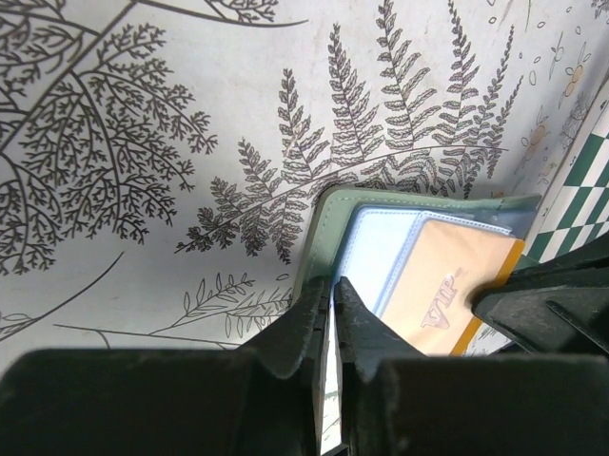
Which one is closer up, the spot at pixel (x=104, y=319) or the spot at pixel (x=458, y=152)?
The spot at pixel (x=104, y=319).
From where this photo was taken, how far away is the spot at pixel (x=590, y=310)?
Around 18.2 centimetres.
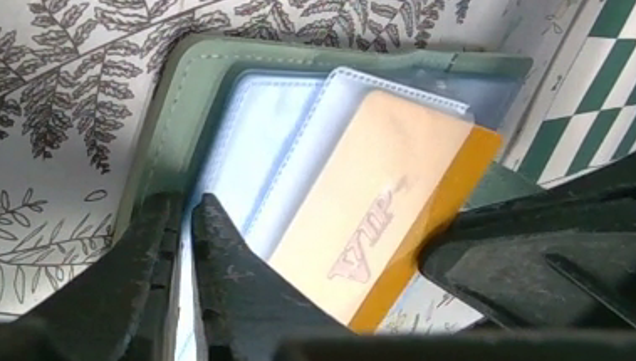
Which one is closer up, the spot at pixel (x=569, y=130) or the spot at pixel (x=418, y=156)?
The spot at pixel (x=418, y=156).
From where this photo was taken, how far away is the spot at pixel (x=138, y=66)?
Around 12.4 centimetres.
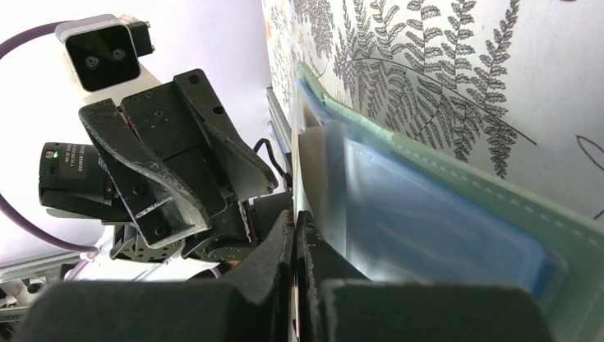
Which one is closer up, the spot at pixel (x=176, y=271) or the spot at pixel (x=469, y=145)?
The spot at pixel (x=469, y=145).
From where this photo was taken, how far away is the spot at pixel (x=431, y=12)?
Around 11.7 centimetres.
